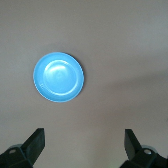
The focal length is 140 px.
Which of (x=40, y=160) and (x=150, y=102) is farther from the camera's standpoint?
(x=40, y=160)

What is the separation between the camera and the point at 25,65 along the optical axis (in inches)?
22.47

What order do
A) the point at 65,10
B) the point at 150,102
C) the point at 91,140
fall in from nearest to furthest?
the point at 65,10 < the point at 150,102 < the point at 91,140

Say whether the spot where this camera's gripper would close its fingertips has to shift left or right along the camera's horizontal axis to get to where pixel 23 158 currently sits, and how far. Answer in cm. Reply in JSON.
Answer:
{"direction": "left", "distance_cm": 4.5}

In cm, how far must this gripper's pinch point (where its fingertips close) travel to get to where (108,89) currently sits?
41.8

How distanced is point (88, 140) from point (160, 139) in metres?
0.335

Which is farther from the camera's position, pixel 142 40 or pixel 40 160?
pixel 40 160

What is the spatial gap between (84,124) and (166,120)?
14.47 inches

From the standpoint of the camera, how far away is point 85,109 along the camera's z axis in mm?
590

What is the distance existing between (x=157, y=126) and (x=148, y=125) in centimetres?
4.4

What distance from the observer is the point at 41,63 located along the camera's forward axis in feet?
1.799

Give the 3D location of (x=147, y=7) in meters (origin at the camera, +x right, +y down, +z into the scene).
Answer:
(0.240, -0.291, 0.499)

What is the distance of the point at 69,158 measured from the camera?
642 millimetres

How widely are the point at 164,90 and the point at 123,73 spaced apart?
192 millimetres

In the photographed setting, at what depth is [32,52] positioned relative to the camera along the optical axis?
559 mm

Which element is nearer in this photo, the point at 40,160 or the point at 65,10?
the point at 65,10

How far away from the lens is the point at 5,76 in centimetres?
58.5

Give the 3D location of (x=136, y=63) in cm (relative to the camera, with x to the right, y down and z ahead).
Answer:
(21.4, -8.2, 54.1)

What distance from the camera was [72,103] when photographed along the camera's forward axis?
58.8 cm

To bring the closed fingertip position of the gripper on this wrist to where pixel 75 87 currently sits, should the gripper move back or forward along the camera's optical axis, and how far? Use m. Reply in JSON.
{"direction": "forward", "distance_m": 0.400}

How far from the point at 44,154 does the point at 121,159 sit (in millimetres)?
364

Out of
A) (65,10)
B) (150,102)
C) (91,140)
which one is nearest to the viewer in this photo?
(65,10)

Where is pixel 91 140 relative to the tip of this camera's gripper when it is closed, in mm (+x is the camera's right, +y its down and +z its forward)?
(36, 196, 454)

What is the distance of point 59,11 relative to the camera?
52.4 cm

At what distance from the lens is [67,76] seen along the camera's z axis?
0.564 m

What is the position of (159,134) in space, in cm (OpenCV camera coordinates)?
(34.7, 23.0, 59.2)

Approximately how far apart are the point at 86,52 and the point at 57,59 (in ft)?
0.397
